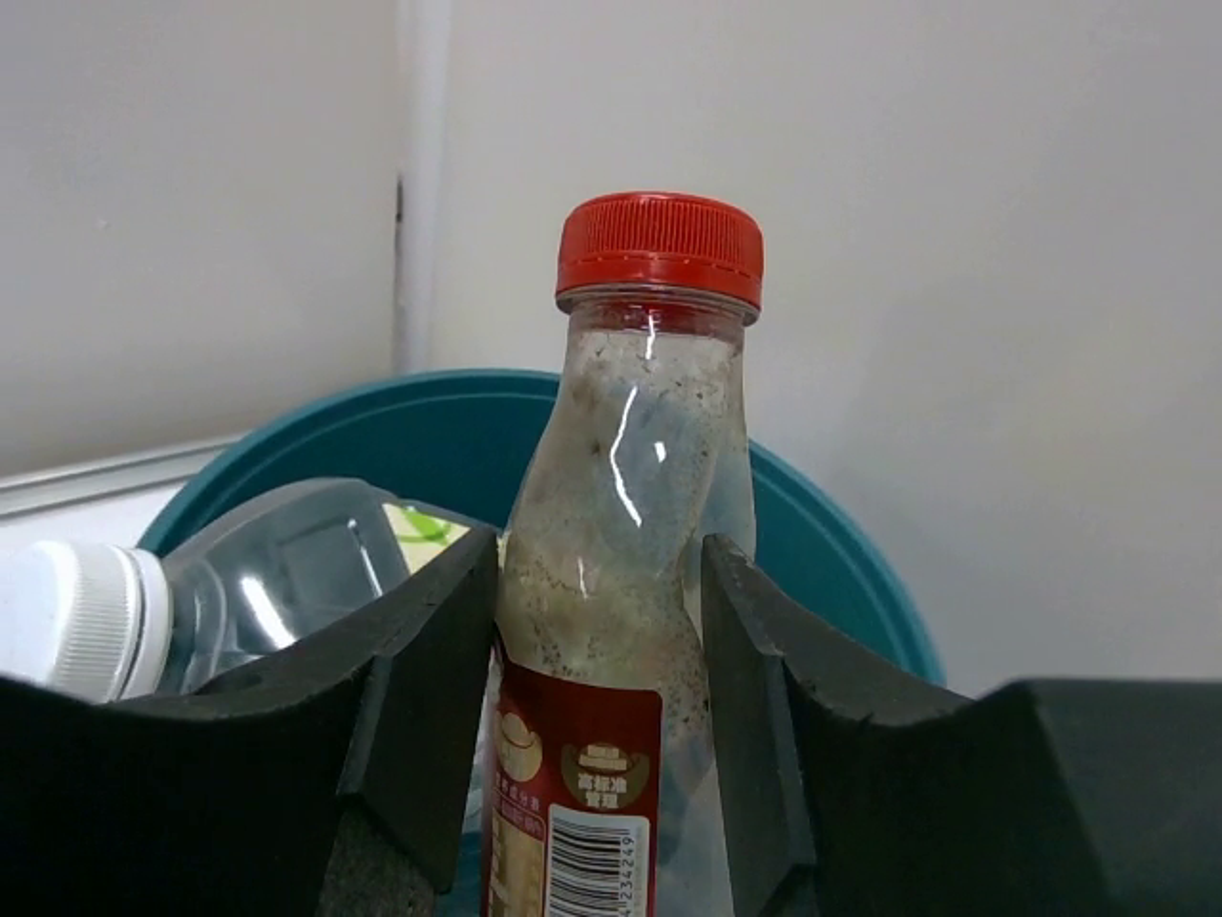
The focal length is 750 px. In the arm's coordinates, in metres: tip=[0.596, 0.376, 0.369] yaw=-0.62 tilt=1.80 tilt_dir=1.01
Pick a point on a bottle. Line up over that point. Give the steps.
Bottle: at (631, 554)
Going straight down, the gripper lands at: (598, 549)
Offset right in the picture ≈ 0.003 m
Offset up in the picture ≈ -0.016 m
Picture right, in the arm's axes = (cos(yaw), sin(yaw)) = (cos(-0.62), sin(-0.62)) = (0.814, -0.581)
Picture up, in the arm's axes = (-sin(yaw), cos(yaw)) = (0.581, 0.814)
Move = offset right × picture right + offset up × picture up = 0.003 × (0.814, -0.581) + (-0.016) × (0.581, 0.814) = (-0.007, -0.015) m
Goal = tip + move = (0.596, 0.376) + (-0.007, -0.015) = (0.589, 0.361) m
Length of the move = √((-0.007)² + (-0.015)²) = 0.017 m
Already lined up (within 0.02 m)? 0.017 < 0.02, so yes
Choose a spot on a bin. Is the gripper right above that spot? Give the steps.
Bin: at (841, 554)
Going straight down, the gripper lands at: (598, 549)
Offset right in the picture ≈ 0.107 m
Offset up in the picture ≈ 0.098 m
Picture right, in the arm's axes = (cos(yaw), sin(yaw)) = (cos(-0.62), sin(-0.62)) = (0.814, -0.581)
Picture up, in the arm's axes = (-sin(yaw), cos(yaw)) = (0.581, 0.814)
Move = offset right × picture right + offset up × picture up = 0.107 × (0.814, -0.581) + 0.098 × (0.581, 0.814) = (0.144, 0.018) m
Goal = tip + move = (0.596, 0.376) + (0.144, 0.018) = (0.740, 0.394) m
Length of the move = √(0.144² + 0.018²) = 0.145 m
Lined up (within 0.02 m)? 0.145 ≥ 0.02, so no
